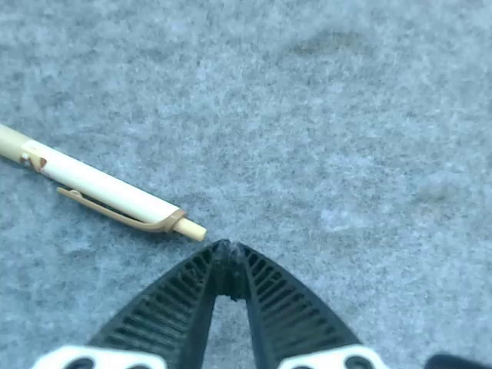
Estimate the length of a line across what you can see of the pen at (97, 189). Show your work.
Real size ≈ 1.4 cm
Endpoints: (90, 207), (105, 174)
Size in the image = √((105 − 90)² + (207 − 174)²) = 36 px
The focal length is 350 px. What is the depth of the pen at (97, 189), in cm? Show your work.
Depth = focal length × real size ÷ size in the image = 350 × 1.4 ÷ 36 = 13.6 cm
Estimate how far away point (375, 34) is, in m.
0.147
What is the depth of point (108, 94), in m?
0.144
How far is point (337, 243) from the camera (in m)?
0.134
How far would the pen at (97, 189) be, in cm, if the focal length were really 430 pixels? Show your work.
Depth = focal length × real size ÷ size in the image = 430 × 1.4 ÷ 36 = 16.7 cm
